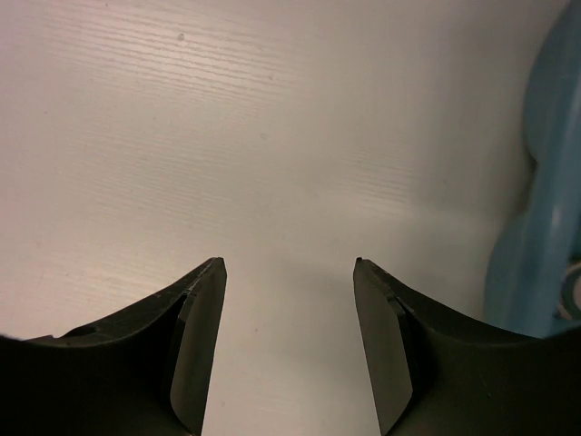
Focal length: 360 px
Is the camera more than 0.5 metres away from the surface at (x=336, y=183)?
Options: No | Yes
Answer: No
Distance of the surface at (x=371, y=186) from the lens?
Options: 0.106 metres | 0.247 metres | 0.162 metres
Answer: 0.247 metres
The surface at (x=371, y=186) is how far from the surface at (x=14, y=112)?
Options: 1.066 metres | 0.256 metres | 0.411 metres | 0.662 metres
Answer: 0.256 metres
